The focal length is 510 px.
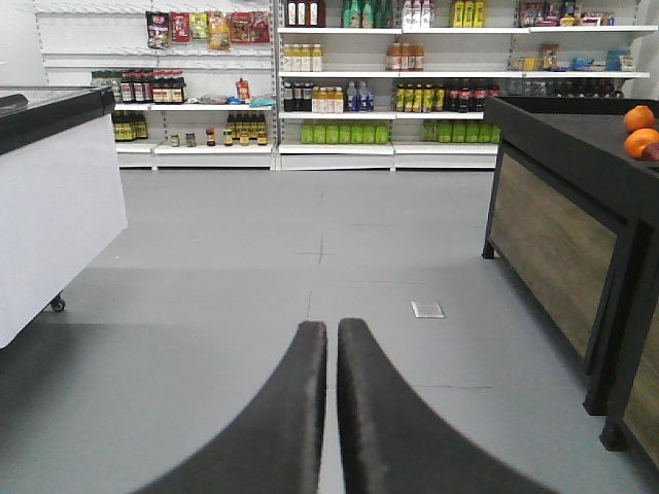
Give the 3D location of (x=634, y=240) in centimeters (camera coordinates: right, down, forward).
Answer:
(71.9, 2.3, 120.4)

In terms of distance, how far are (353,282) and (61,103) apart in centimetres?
130.5

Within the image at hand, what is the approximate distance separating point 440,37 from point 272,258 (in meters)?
2.502

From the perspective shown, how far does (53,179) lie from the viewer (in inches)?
55.61

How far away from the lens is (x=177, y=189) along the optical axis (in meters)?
3.506

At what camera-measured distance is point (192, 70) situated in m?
4.069

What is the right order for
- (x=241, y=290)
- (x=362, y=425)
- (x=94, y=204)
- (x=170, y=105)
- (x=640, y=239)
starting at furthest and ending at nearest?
(x=170, y=105)
(x=241, y=290)
(x=94, y=204)
(x=640, y=239)
(x=362, y=425)

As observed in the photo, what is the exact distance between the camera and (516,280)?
2248 millimetres

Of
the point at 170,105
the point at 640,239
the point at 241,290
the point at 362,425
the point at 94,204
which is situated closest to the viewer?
the point at 362,425

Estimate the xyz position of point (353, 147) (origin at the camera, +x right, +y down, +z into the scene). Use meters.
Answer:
(0.203, -0.650, 3.995)

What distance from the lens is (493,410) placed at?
148.4 cm

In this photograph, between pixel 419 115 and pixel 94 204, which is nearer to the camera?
pixel 94 204

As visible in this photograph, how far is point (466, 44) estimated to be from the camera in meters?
3.996

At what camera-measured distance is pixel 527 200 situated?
1.920 m

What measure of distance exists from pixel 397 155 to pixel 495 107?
186.8 centimetres

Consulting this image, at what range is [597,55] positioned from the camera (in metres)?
3.995

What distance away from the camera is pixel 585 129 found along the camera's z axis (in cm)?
169.2

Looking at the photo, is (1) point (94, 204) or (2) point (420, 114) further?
(2) point (420, 114)

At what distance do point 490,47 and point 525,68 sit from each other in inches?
12.64

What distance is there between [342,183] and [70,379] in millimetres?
2369

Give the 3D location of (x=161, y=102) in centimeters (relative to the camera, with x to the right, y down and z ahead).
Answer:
(-126.8, -97.7, 390.7)

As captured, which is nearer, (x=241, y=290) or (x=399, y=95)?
(x=241, y=290)

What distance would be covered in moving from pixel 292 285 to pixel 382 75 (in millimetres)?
2184
